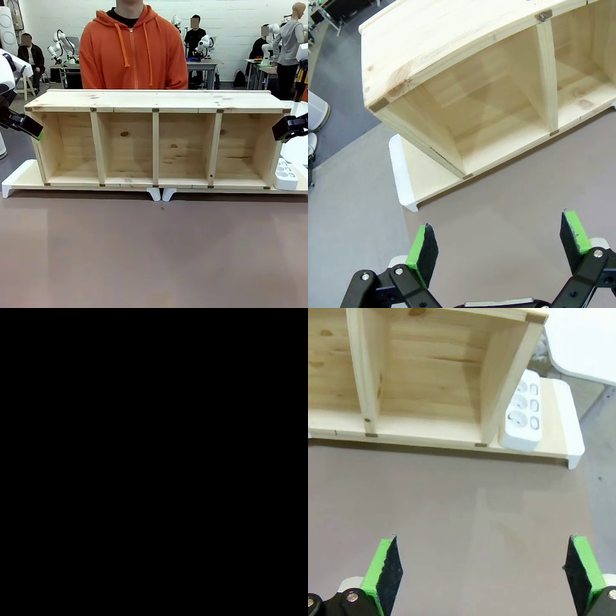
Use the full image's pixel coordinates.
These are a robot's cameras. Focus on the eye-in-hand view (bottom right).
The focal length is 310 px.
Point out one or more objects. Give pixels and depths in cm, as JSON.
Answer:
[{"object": "white table", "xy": [612, 326], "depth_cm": 96.3}]

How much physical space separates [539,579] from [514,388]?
0.326 meters

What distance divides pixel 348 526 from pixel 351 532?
12 millimetres

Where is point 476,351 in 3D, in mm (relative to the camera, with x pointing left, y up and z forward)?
(-27, 214, 570)

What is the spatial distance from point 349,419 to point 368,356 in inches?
6.83

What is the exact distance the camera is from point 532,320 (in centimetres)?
29.8

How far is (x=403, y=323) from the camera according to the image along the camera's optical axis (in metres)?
0.507

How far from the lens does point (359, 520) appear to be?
0.499m

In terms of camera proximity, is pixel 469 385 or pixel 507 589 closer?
pixel 507 589

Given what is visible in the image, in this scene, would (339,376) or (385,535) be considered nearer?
(385,535)

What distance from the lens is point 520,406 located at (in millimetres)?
553

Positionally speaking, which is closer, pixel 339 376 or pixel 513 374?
pixel 513 374

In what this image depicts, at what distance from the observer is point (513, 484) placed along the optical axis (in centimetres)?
57.7

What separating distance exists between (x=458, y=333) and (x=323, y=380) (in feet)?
0.890

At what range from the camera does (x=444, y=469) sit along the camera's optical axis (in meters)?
0.570

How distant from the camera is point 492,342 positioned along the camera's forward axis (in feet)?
1.652

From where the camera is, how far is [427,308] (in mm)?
480

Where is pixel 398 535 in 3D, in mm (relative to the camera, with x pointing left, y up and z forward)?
(108, -122, 499)
